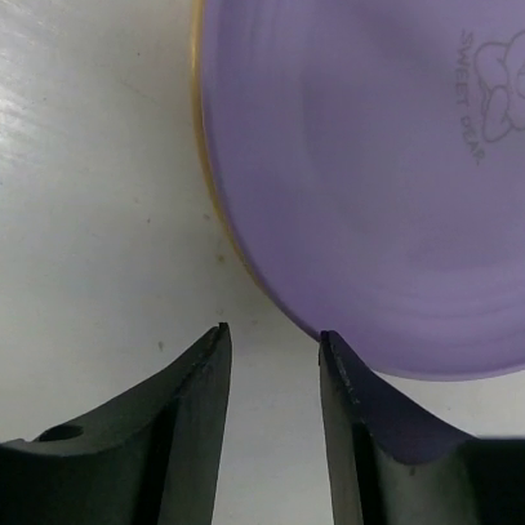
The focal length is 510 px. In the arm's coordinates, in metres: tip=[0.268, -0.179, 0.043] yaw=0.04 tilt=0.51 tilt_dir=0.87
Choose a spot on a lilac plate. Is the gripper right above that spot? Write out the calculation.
Lilac plate: pixel (457, 152)
Going straight down, the gripper lands at: (245, 286)
Error right in the image ≈ 0.068 m
Error up in the image ≈ 0.045 m
Image right, in the arm's axes = (cos(yaw), sin(yaw)) = (cos(0.04), sin(0.04)) = (0.999, 0.040)
Image up, in the arm's axes = (-sin(yaw), cos(yaw)) = (-0.040, 0.999)
Move = error right × image right + error up × image up = 0.068 × (0.999, 0.040) + 0.045 × (-0.040, 0.999) = (0.066, 0.048) m
New position = tip + move = (0.268, -0.179) + (0.066, 0.048) = (0.334, -0.131) m
Length of the move = √(0.066² + 0.048²) = 0.082 m
Lined up (within 0.02 m)? 0.082 ≥ 0.02, so no
